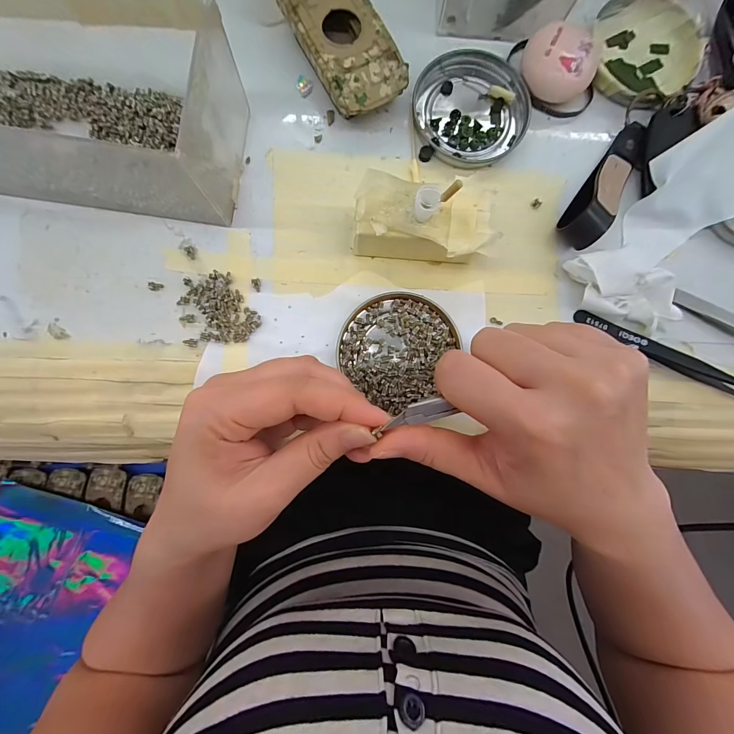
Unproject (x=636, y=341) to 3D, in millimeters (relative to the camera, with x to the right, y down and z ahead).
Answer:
(178, -17, 221)

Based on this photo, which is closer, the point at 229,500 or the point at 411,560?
the point at 229,500

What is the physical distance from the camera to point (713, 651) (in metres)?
0.210

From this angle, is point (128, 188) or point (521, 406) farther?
point (128, 188)

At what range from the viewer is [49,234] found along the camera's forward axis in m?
0.219

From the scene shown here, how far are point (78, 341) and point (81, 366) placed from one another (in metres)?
0.019

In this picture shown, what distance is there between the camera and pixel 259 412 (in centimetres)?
13.8

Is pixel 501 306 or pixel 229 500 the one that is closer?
pixel 229 500

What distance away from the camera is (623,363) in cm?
13.4

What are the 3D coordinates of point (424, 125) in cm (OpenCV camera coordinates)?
(4.0, -16.8, 23.3)

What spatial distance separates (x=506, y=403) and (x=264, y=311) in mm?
159

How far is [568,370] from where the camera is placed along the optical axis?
0.130 m

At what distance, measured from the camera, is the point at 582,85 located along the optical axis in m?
0.224

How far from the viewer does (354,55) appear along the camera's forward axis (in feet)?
0.688

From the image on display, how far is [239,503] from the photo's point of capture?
14.3 cm

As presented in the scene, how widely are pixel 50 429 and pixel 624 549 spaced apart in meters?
0.324

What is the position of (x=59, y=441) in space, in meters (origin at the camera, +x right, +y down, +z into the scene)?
(-0.192, 0.046, 0.208)

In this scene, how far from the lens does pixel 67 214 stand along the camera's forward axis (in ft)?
0.725

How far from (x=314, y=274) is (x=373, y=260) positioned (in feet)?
0.133

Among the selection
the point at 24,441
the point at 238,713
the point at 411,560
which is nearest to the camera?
the point at 238,713

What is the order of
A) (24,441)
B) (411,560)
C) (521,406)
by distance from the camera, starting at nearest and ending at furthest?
(521,406)
(24,441)
(411,560)

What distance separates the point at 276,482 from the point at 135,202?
19.8 centimetres

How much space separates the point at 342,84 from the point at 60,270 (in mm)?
217
